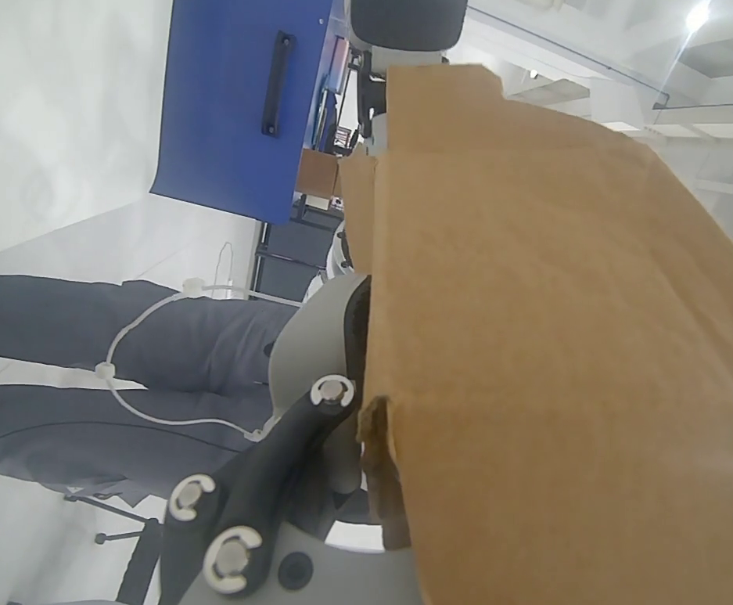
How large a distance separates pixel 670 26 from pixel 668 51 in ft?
0.912

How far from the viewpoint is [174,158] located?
55.4cm

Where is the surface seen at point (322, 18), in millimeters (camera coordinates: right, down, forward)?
(-63, -408, 536)

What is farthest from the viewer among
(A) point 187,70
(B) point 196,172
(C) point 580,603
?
(B) point 196,172

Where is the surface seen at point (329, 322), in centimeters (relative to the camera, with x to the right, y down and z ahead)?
(-1.0, 0.6, 10.4)

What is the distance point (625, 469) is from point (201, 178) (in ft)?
2.104

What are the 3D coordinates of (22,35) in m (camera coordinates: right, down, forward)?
(-0.249, -0.192, 0.257)

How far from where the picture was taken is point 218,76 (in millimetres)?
521

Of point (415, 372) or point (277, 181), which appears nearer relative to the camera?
point (415, 372)

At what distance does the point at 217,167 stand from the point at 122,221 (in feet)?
4.786

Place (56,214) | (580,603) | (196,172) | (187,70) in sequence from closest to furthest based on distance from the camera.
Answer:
1. (580,603)
2. (56,214)
3. (187,70)
4. (196,172)

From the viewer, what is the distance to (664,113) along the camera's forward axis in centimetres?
469.9

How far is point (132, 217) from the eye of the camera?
1.806 metres

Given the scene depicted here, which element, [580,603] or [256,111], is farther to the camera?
[256,111]

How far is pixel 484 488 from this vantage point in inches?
2.28

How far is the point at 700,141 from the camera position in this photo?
177.56 inches

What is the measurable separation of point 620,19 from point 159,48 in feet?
21.516

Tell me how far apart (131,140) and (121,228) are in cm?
155.7

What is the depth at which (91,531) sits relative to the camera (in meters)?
1.905

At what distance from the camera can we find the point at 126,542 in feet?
7.292

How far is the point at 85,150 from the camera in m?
0.364

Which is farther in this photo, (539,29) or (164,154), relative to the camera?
(539,29)

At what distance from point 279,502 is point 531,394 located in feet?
0.164
